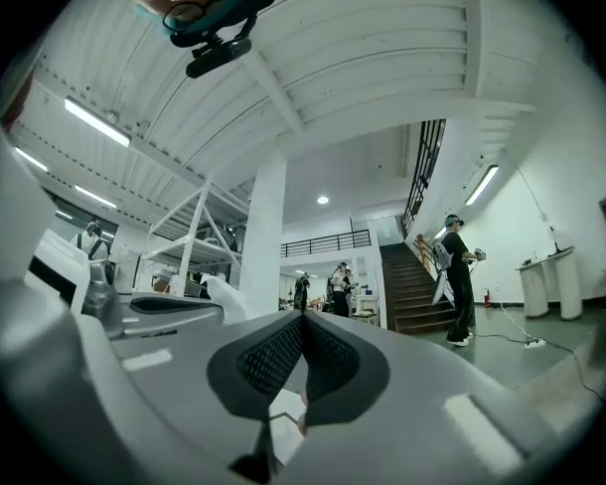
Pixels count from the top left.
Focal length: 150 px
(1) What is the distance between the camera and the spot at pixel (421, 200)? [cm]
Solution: about 362 centimetres
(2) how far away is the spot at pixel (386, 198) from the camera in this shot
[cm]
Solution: about 595 centimetres
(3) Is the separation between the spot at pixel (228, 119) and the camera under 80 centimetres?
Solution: no
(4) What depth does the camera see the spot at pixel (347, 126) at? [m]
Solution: about 1.30 metres
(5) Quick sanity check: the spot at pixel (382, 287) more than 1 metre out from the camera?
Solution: yes
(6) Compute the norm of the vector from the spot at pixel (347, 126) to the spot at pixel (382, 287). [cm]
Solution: about 256 centimetres
